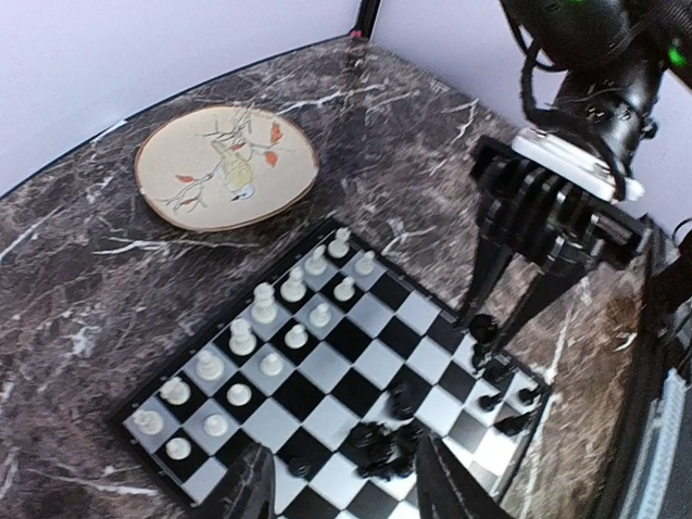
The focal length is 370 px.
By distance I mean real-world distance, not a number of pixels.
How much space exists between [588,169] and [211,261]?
0.31 m

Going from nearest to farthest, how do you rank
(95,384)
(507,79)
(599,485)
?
1. (95,384)
2. (599,485)
3. (507,79)

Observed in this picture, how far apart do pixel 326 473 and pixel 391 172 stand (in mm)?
348

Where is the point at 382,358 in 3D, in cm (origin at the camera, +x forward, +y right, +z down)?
(29.8, 3.0, 8.1)

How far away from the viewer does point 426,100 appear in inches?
22.83

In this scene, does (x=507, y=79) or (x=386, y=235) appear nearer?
(x=386, y=235)

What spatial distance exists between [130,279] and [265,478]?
0.963ft

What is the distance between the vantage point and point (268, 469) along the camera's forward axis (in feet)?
0.26

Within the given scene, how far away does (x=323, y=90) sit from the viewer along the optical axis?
534mm

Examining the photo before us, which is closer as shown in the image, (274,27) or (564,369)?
(564,369)

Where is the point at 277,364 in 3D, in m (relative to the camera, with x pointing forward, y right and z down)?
(0.273, -0.052, 0.080)

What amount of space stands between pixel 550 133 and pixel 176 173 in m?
0.36

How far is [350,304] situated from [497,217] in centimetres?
17.6

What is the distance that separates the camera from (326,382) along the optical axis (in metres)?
0.28

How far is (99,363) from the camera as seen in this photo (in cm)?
25.7

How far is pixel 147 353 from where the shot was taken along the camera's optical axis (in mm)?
273

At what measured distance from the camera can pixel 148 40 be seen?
390mm

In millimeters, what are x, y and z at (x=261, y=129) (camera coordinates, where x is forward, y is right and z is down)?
(432, -103, -160)

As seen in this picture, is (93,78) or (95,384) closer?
(95,384)

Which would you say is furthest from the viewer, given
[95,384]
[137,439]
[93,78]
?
[93,78]

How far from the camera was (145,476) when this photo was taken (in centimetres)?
22.0

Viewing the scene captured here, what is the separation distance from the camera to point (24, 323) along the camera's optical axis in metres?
0.25

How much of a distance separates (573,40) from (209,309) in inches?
12.62
